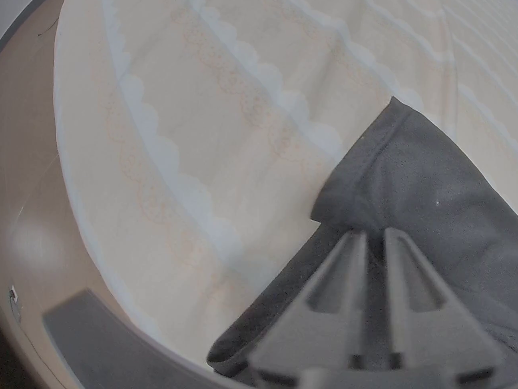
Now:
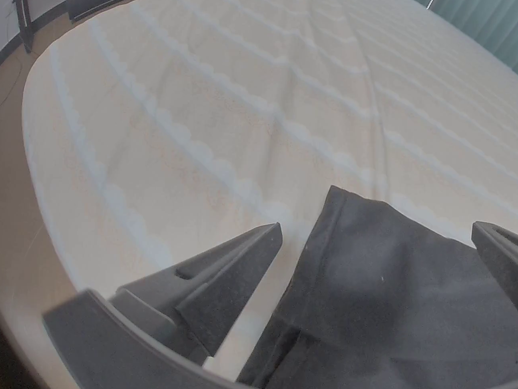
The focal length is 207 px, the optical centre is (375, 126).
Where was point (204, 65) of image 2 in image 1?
out of view
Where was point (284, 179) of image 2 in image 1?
[339, 100]
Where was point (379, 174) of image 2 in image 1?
[447, 124]
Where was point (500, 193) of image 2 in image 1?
out of view
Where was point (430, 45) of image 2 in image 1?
[504, 16]
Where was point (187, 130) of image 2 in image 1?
[234, 30]
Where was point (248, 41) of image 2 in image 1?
out of view
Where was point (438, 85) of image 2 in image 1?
[511, 55]
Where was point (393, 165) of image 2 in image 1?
[462, 119]
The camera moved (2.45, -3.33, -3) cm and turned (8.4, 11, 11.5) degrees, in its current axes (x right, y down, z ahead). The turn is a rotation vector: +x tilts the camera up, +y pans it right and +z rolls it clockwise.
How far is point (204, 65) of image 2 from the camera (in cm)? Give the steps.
Match in image 1: out of view, so can't triangulate
Depth by eye: about 19.5 cm
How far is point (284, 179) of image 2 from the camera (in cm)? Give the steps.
Match in image 1: (339, 100)
Lens distortion: too large to triangulate
Depth by eye: about 16.1 cm
